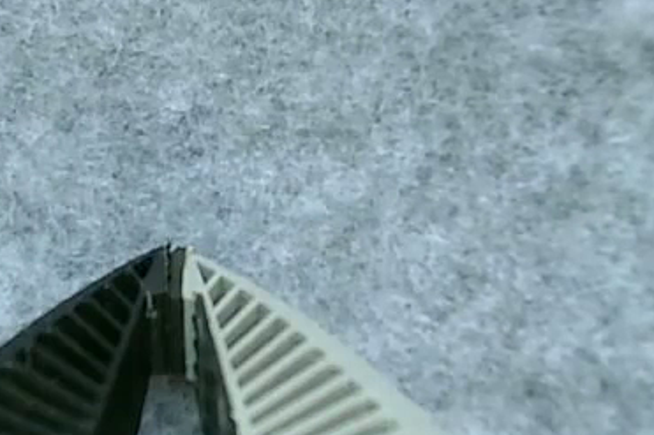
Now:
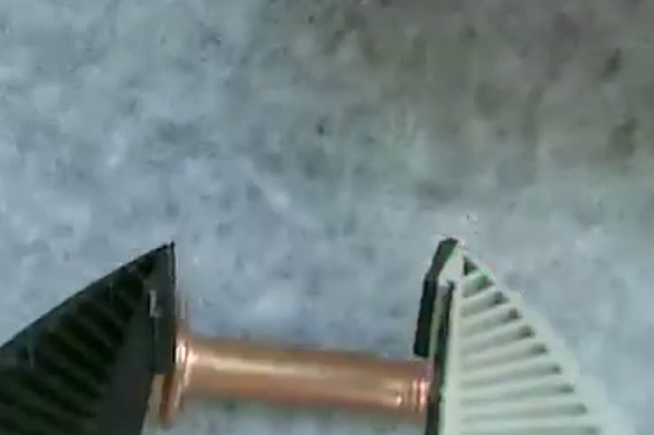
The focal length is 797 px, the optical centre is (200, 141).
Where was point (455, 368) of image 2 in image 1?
on the gripper
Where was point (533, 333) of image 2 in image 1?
on the gripper
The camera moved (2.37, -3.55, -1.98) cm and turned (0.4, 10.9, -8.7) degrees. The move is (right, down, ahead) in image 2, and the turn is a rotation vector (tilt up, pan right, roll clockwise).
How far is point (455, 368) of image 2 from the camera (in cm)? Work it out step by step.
Same point in image 1: it moves with the camera, so can't triangulate
Depth ≈ 9.5 cm
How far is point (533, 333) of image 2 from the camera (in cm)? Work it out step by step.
Same point in image 1: it moves with the camera, so can't triangulate
Depth ≈ 10.2 cm
